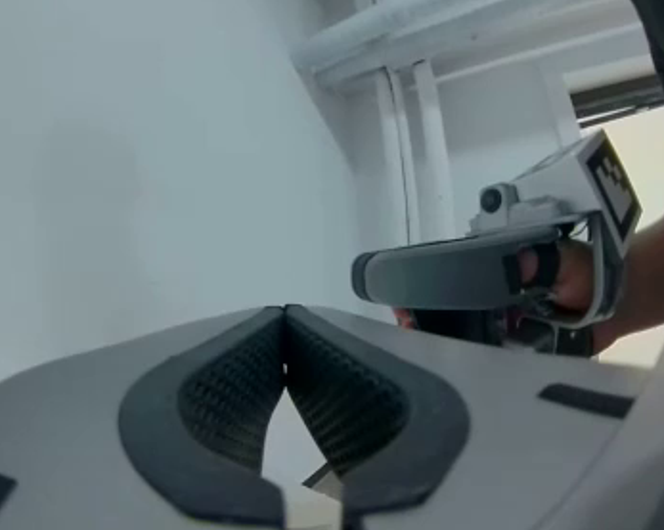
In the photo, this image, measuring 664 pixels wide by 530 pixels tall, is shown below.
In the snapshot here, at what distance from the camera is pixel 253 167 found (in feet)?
3.164

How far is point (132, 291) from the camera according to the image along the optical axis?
0.634 m

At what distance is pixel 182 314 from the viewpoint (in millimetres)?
763

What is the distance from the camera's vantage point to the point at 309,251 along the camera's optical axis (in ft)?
4.160

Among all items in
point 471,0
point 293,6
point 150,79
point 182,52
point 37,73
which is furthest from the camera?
point 293,6

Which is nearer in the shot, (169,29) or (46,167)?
(46,167)

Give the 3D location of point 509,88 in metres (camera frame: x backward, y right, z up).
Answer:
(-1.166, 0.925, 0.800)

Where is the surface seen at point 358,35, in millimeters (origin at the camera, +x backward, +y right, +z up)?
(-966, 147, 946)

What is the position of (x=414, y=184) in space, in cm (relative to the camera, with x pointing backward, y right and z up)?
(-127.2, 38.1, 35.0)

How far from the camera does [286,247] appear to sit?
113.8cm

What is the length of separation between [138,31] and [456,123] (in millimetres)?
1454

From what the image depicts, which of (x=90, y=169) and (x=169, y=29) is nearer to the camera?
(x=90, y=169)

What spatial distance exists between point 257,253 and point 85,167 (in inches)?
24.32

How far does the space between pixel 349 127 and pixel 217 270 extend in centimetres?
119.4

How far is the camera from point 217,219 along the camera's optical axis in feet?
2.773

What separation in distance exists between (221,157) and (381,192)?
98.2 cm

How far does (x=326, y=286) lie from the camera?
1388 millimetres

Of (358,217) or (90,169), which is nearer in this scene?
(90,169)

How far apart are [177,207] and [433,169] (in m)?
1.039

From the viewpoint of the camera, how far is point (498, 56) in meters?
1.138

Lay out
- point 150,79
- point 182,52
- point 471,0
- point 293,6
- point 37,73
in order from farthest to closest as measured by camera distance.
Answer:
point 293,6, point 471,0, point 182,52, point 150,79, point 37,73

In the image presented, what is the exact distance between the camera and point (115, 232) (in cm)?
58.0

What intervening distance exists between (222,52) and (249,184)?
50.4 centimetres
